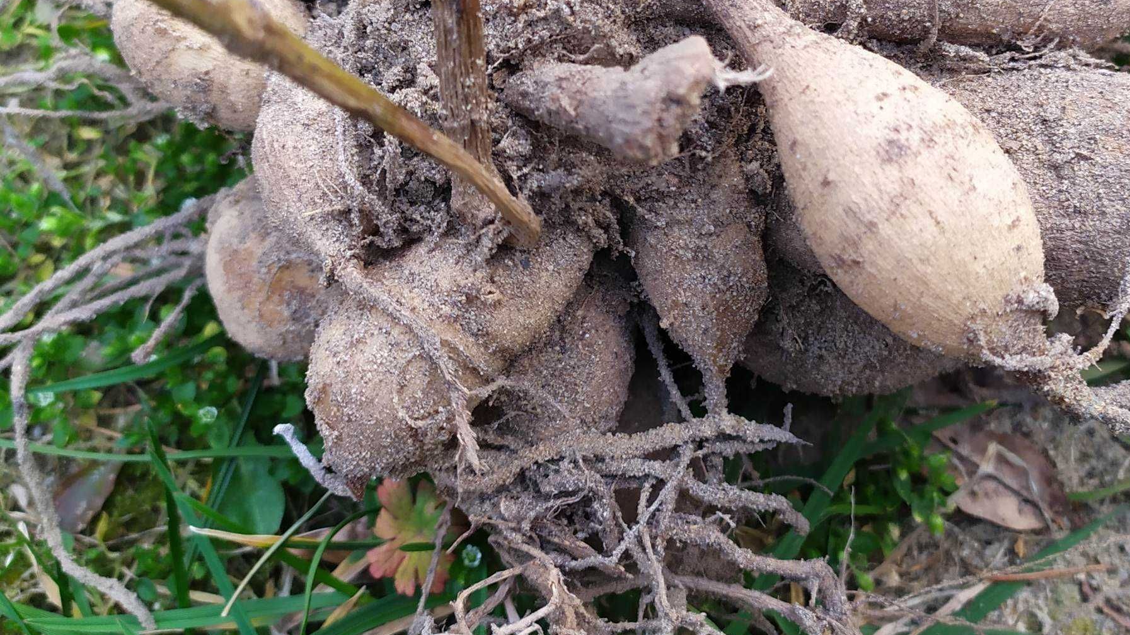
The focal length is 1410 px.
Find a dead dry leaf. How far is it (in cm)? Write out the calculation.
Location: (1006, 480)
Endpoints: (939, 431), (1065, 524)
Size in the image = sqrt((1065 - 939)^2 + (524 - 431)^2) = 157 px
Physical size ≈ 4.9 cm
Distance = focal length * physical size / size in the image = 1410 * 4.9 / 157 = 44.0 cm
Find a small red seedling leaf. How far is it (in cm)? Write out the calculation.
Location: (407, 530)
Endpoints: (404, 481), (409, 596)
Size in the image = sqrt((409 - 404)^2 + (596 - 481)^2) = 115 px
Physical size ≈ 3.4 cm
Distance = focal length * physical size / size in the image = 1410 * 3.4 / 115 = 41.7 cm
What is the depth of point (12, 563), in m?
0.437
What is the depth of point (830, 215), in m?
0.331
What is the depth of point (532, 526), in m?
0.370
